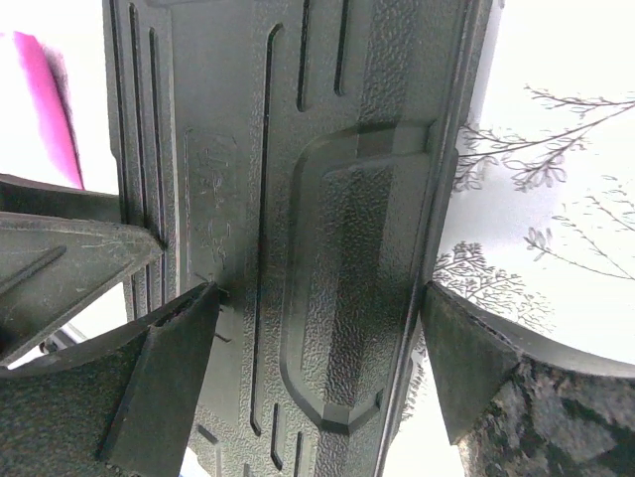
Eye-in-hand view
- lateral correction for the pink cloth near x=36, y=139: Left
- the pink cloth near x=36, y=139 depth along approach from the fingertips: 18.6 cm
